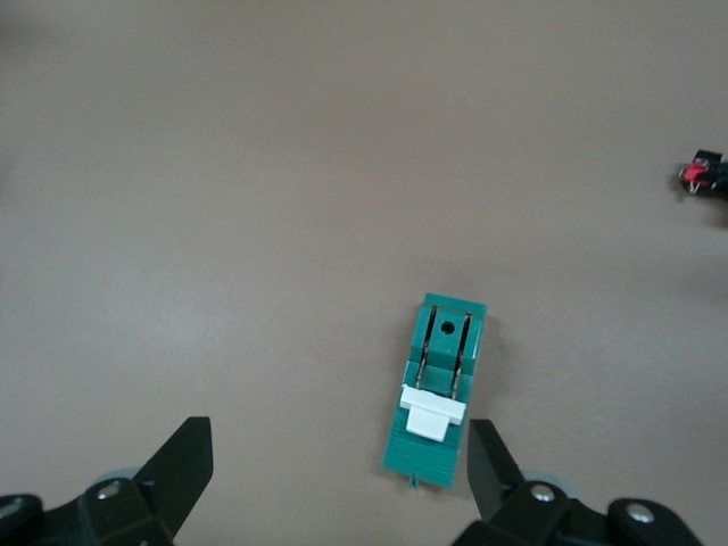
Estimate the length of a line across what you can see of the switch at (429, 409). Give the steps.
Real size ≈ 12.1 cm
Edge pixels: (415, 486), (452, 298)
Size in pixels = √((452 - 415)² + (486 - 298)²) = 192 px
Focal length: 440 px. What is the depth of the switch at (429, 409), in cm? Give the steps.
Distance = focal length × real size / size in pixels = 440 × 12.1 / 192 = 27.7 cm
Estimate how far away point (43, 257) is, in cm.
41.1
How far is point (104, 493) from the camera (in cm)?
10.4
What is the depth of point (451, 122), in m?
0.399
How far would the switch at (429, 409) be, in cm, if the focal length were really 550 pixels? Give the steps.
Distance = focal length × real size / size in pixels = 550 × 12.1 / 192 = 34.7 cm
